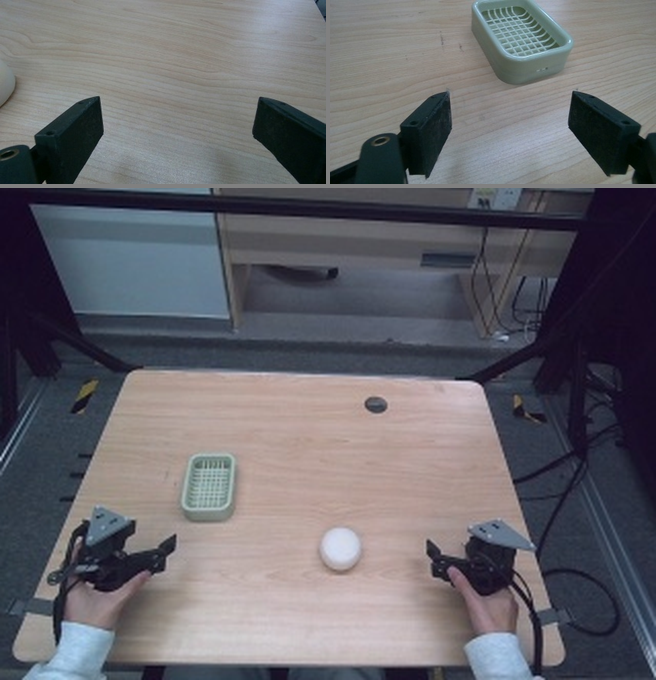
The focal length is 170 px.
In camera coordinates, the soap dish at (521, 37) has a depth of 20 centimetres.
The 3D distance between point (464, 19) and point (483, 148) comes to 19 centimetres.
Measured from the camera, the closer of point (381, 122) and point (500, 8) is point (381, 122).
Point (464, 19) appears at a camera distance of 24 centimetres.
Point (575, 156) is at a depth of 14 centimetres.
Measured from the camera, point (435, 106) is 8 centimetres away.
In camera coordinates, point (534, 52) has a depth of 18 centimetres.
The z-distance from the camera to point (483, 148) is 14 centimetres.
